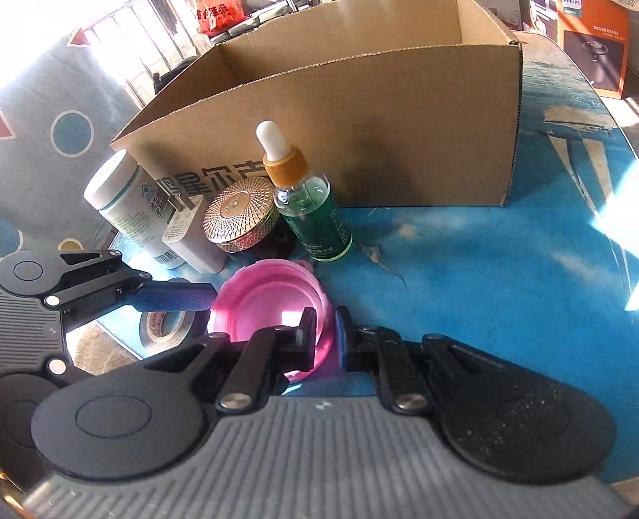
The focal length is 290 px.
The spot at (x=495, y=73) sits 10.7 cm from the camera.
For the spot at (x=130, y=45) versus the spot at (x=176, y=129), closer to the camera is the spot at (x=176, y=129).
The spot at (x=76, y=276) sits 11.5 cm from the camera.
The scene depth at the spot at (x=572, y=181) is 17.1 cm.
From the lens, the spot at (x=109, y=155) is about 111.3 cm away.
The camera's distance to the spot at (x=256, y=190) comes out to 20.3 cm.
